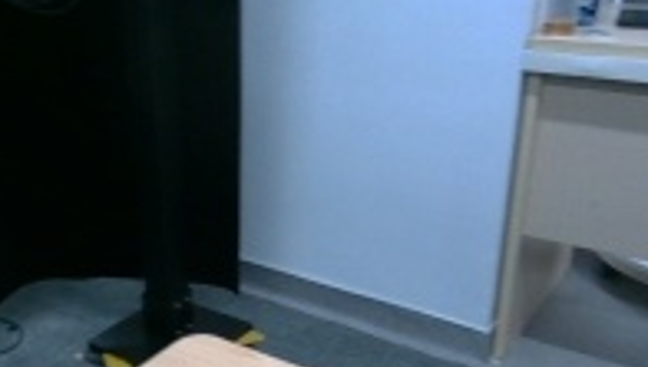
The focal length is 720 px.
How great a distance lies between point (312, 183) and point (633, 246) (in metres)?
0.740

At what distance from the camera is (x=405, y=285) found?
178.4cm

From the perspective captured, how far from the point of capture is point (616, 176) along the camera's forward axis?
1.473 metres

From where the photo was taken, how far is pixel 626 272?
199.5cm

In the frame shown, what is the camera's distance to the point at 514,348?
5.763 feet

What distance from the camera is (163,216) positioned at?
1.624 metres

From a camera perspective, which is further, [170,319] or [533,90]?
[170,319]

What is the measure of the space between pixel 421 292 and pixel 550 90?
1.849ft

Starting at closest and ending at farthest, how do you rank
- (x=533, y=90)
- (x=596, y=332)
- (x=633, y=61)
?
(x=633, y=61) → (x=533, y=90) → (x=596, y=332)

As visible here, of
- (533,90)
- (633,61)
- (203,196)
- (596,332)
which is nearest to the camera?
(633,61)

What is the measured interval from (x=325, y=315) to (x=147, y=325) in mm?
473

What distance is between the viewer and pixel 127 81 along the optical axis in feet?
5.049

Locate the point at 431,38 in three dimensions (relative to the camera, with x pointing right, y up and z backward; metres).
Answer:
(0.217, 0.296, -1.554)

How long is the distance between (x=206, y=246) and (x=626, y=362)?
40.09 inches

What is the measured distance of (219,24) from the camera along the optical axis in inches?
58.38

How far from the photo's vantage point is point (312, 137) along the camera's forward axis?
178.5 cm

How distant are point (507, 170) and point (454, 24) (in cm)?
31.8

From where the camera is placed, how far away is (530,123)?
151.9 cm

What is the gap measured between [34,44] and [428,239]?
3.189 ft

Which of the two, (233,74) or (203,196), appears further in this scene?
(203,196)

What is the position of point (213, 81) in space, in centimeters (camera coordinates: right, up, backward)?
(-23.7, 21.4, -153.5)

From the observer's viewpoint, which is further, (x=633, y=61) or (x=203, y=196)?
(x=203, y=196)

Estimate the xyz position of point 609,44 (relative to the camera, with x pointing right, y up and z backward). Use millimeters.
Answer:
(518, 249, -1405)
